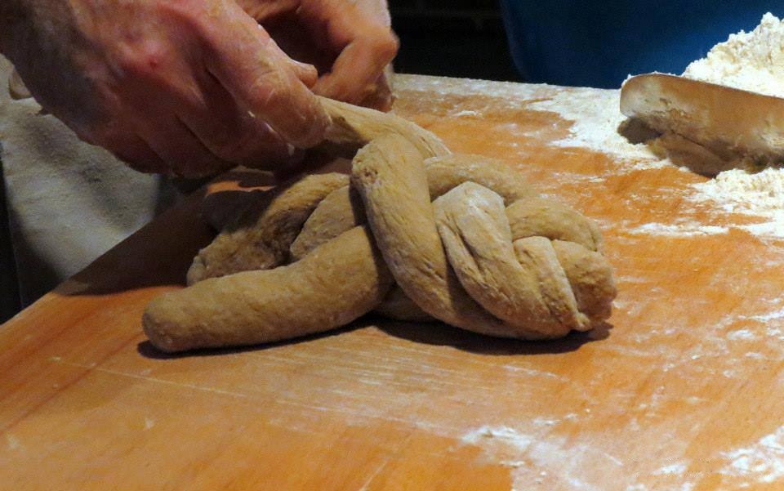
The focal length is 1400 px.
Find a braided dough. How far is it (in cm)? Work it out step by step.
Pixel: (391, 251)
Opposite edges: (146, 310), (597, 234)
Size in pixels = √((597 - 146)² + (310 - 234)²) = 457 px
Physical size ≈ 28.0 cm
Depth = focal length × physical size / size in pixels = 1400 × 28.0 / 457 = 85.8 cm
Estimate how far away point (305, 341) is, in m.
0.868
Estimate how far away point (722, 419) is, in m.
0.759
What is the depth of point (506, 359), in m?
0.826
